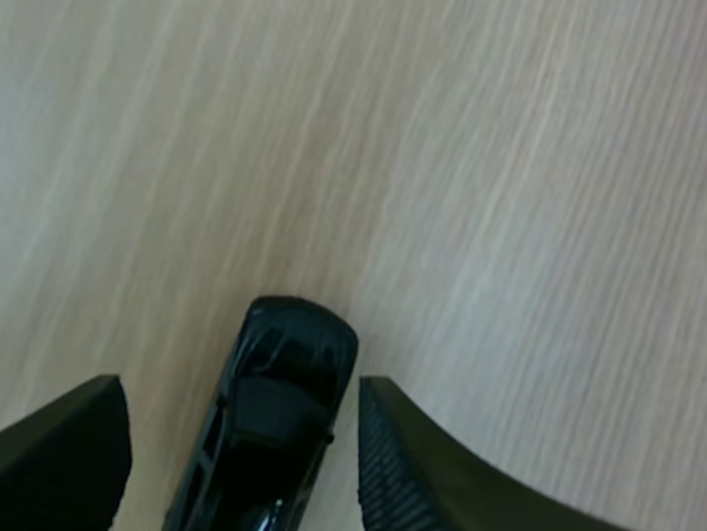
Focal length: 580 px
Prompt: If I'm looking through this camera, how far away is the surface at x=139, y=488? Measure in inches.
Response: 5.4 inches.

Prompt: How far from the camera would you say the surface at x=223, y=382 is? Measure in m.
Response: 0.128 meters.

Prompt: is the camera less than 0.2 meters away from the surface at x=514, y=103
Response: Yes.

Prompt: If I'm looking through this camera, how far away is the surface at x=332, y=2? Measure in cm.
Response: 14.1 centimeters.

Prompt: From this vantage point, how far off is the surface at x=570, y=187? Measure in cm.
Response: 15.4 centimeters.

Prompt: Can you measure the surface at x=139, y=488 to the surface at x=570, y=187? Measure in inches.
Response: 5.2 inches.

